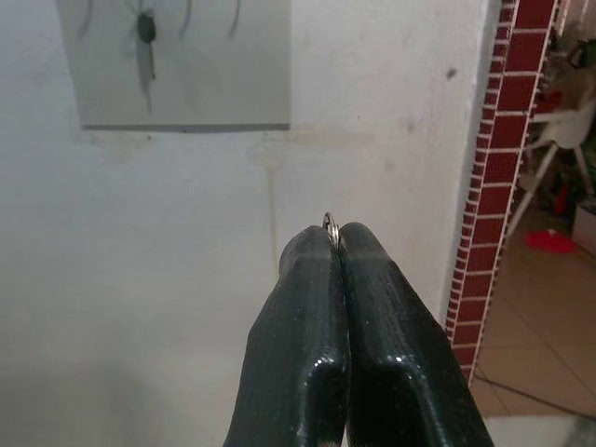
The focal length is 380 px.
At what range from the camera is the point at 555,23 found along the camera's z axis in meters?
0.474

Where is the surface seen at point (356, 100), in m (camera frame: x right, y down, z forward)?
(0.082, -0.170, 0.527)

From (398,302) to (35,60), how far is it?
595 millimetres

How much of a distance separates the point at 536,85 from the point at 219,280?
0.546 metres

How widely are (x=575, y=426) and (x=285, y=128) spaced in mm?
1108

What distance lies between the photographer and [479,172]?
0.555 meters

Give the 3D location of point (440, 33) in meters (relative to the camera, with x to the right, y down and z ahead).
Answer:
(0.190, -0.250, 0.500)

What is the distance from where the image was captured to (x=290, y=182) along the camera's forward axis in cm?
56.6

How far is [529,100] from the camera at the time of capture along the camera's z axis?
50.9 cm

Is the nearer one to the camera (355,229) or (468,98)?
(355,229)

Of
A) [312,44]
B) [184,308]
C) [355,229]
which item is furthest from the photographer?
[184,308]

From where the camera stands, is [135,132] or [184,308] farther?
[184,308]

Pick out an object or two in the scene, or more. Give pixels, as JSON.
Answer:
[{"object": "thin silver metal key ring", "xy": [329, 223]}]

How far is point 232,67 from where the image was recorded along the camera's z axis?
0.496 meters

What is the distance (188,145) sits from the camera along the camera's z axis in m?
0.537

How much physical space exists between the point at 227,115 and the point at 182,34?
112 millimetres

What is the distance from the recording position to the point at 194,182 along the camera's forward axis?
56.1 centimetres

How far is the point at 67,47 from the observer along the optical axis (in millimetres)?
481
